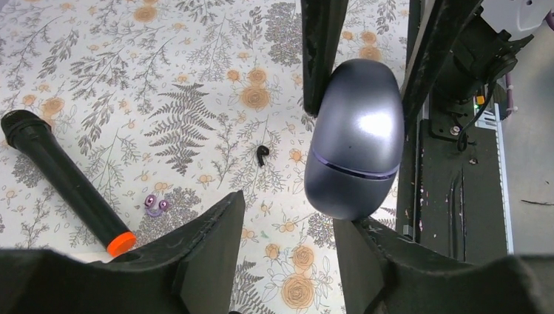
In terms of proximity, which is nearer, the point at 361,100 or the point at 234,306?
the point at 361,100

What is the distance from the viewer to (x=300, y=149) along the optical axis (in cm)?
46.7

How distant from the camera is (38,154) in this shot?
411mm

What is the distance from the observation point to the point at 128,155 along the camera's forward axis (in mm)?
456

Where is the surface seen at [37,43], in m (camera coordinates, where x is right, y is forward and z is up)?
(-0.393, 0.537, 0.186)

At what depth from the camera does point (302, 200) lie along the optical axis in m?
0.434

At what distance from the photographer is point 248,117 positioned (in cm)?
48.9

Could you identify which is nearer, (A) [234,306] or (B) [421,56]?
(B) [421,56]

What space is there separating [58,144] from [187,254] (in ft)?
1.458

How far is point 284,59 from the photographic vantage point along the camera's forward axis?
54.1 centimetres

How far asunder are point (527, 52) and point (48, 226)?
0.818 metres

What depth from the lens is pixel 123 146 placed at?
0.461 meters

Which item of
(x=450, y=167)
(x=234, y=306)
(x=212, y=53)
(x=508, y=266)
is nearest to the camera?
(x=508, y=266)

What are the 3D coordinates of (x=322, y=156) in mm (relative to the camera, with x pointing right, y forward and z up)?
(13, 91, 0)

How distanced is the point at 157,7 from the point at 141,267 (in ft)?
2.058

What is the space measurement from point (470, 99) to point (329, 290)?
1.242ft

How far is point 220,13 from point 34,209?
0.422m

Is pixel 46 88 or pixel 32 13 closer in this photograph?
pixel 46 88

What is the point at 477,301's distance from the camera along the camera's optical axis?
0.039 meters

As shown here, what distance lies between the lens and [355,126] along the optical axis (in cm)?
8.9

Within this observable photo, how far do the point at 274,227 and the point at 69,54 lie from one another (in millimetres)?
436

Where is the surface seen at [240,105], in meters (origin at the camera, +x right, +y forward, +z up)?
(-0.055, 0.497, 0.080)

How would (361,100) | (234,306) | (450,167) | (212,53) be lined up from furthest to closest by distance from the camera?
(212,53)
(450,167)
(234,306)
(361,100)
